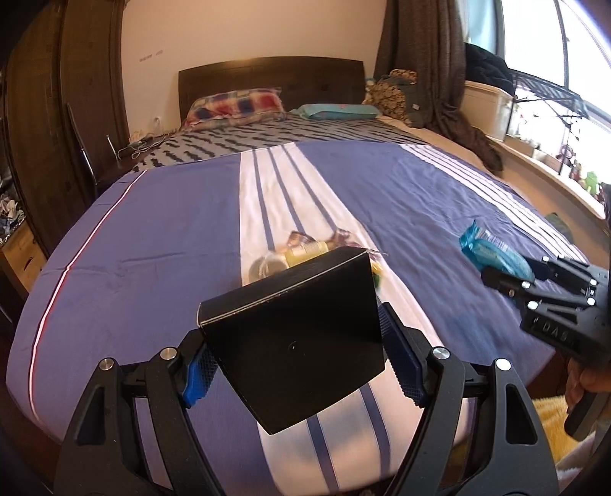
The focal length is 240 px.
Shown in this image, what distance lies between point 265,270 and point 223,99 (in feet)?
4.631

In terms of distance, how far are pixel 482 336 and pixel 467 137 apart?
1.245 m

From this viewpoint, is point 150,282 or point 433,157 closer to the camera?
point 150,282

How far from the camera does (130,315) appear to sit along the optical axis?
23.9cm

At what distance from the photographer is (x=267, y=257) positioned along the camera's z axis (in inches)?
11.93

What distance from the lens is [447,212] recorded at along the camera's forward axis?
43.7cm

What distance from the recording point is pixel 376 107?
142.2cm

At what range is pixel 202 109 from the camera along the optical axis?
46.83 inches

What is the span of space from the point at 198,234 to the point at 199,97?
63.01 inches

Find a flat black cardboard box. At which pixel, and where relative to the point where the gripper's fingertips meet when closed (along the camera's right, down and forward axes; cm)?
(294,324), offset (-0.4, -0.7, -4.9)

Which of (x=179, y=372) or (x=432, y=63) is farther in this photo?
(x=432, y=63)

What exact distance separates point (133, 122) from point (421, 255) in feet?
7.231

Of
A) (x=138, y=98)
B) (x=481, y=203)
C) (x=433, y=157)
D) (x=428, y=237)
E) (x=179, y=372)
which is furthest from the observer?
(x=138, y=98)

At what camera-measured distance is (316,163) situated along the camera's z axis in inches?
25.10

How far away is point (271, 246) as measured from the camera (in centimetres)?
35.3

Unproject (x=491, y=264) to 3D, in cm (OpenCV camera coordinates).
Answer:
(15.3, 1.5, 14.9)

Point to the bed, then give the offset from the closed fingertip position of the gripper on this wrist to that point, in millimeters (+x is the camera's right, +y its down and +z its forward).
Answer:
(160,244), offset (-258, -38, 228)

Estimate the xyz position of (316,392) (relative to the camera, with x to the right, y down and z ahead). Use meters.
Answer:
(0.004, 0.064, 0.089)

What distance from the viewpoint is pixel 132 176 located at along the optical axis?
0.664 m
